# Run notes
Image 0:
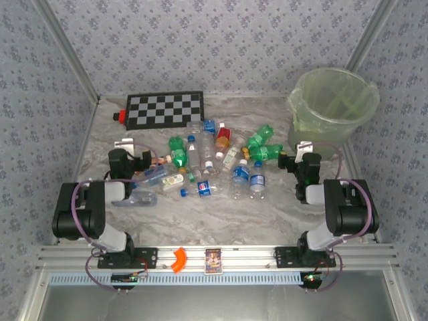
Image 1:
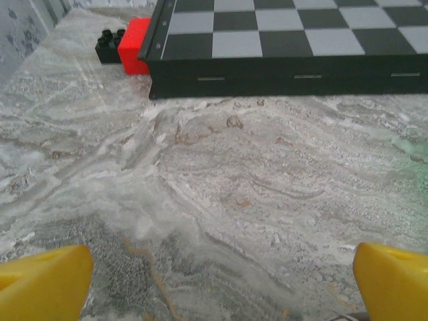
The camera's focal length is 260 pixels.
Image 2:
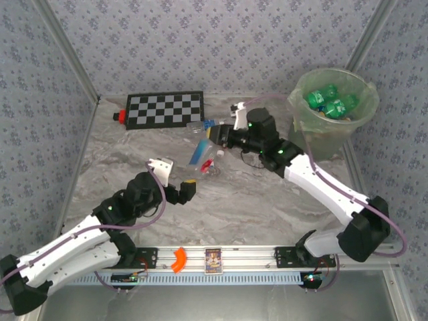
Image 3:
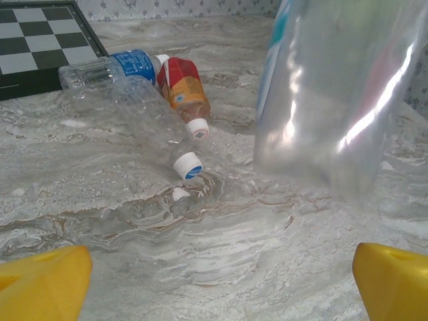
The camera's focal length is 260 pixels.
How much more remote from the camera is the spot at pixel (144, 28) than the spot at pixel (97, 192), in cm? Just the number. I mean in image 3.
23.2

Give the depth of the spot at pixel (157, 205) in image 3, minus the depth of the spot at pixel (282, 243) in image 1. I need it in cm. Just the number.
16.1

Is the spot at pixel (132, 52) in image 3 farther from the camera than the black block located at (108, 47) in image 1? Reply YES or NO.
YES.

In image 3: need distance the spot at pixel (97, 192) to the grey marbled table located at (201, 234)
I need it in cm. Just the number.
13.3

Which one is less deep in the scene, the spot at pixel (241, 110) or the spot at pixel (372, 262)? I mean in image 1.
spot at pixel (372, 262)

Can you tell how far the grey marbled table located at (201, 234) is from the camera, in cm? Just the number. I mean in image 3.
30.8

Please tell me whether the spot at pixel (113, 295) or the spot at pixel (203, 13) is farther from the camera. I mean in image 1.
spot at pixel (203, 13)

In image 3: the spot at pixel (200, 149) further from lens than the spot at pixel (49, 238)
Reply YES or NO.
YES.

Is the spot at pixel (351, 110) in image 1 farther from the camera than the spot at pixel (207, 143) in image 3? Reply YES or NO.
NO.

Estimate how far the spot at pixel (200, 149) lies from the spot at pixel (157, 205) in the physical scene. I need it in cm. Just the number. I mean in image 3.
10.8

